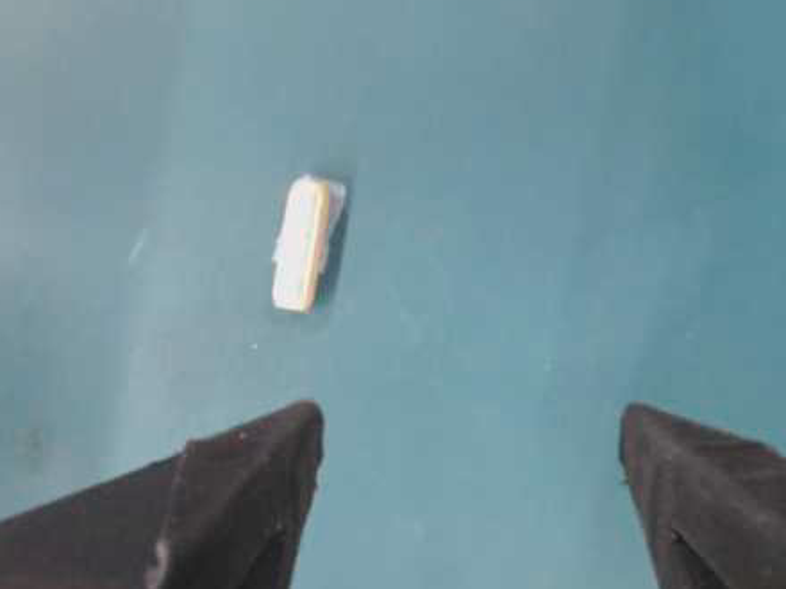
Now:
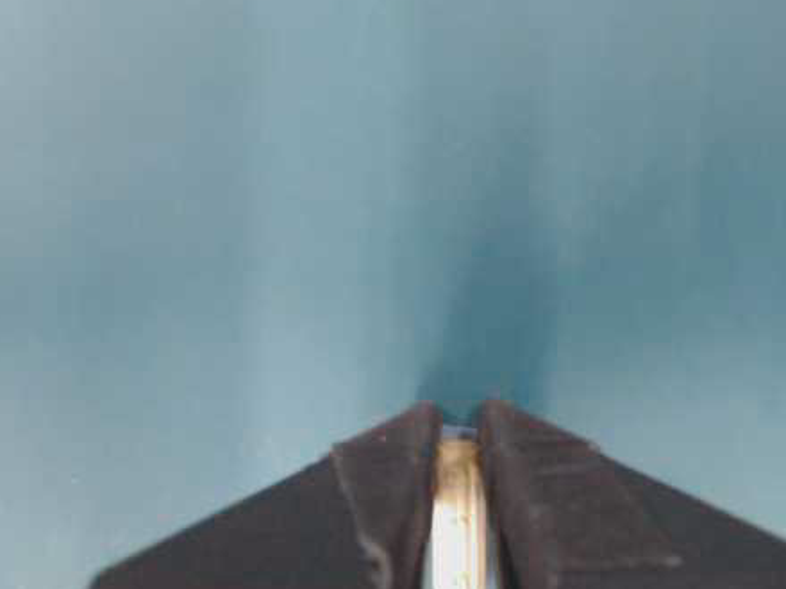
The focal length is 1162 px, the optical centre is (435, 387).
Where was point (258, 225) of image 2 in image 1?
[211, 11]
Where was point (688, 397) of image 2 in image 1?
[493, 185]
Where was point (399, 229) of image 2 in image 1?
[308, 30]
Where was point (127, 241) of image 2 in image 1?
[118, 8]
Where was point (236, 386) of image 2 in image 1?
[175, 127]
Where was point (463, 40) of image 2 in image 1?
out of view
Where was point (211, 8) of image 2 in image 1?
out of view
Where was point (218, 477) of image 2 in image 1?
[149, 195]
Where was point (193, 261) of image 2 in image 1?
[162, 30]
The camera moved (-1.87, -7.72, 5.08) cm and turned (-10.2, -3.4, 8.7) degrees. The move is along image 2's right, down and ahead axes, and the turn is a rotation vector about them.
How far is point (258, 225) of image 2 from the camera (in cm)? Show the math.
Same point in image 1: (211, 11)
Lens distortion: small
Without the rotation = (211, 11) rotated by (10.2, 3.4, -8.7) degrees = (194, -191)
Disparity in y = -191 - 225 = -416 px
Pixels from centre = -191 - 387 = -578 px
Depth = (focal length * move down - pixels from centre * move ahead) / disparity = (1162 * (-7.72) - (-578) * 5.08) / (-416) = (-8970.64 - (-2936.24)) / (-416) = -6034.4 / (-416) = 14.5 cm
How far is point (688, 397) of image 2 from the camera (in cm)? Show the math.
Same point in image 1: (493, 185)
Lens distortion: small
Without the rotation = (493, 185) rotated by (10.2, 3.4, -8.7) degrees = (518, -50)
Disparity in y = -50 - 397 = -447 px
Pixels from centre = -50 - 387 = -437 px
Depth = (focal length * move down - pixels from centre * move ahead) / disparity = (1162 * (-7.72) - (-437) * 5.08) / (-447) = (-8970.64 - (-2219.96)) / (-447) = -6750.68 / (-447) = 15.1 cm
